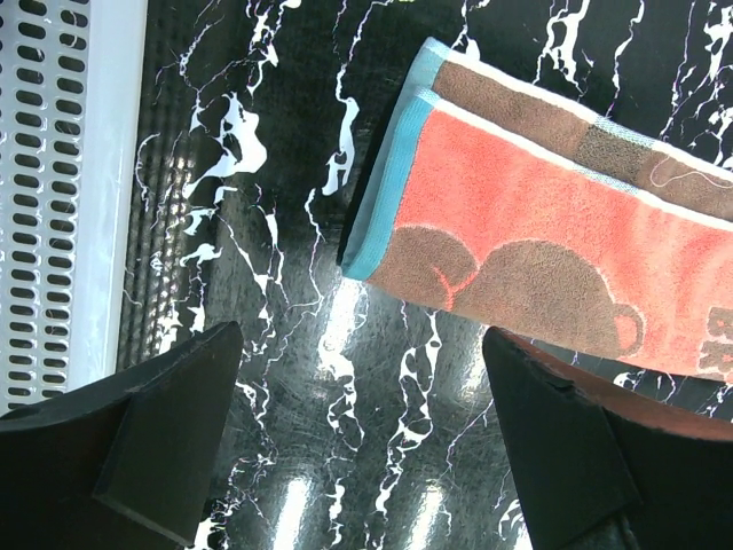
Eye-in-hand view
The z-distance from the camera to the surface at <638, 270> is 30.0 centimetres.
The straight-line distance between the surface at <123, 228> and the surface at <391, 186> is 14.1 centimetres.
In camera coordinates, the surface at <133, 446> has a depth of 8.2 centimetres.
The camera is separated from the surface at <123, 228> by 23.0 centimetres.
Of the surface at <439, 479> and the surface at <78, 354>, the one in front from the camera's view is the surface at <78, 354>.
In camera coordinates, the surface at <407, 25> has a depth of 23.0 centimetres.
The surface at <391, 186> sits 23.1 centimetres from the camera.
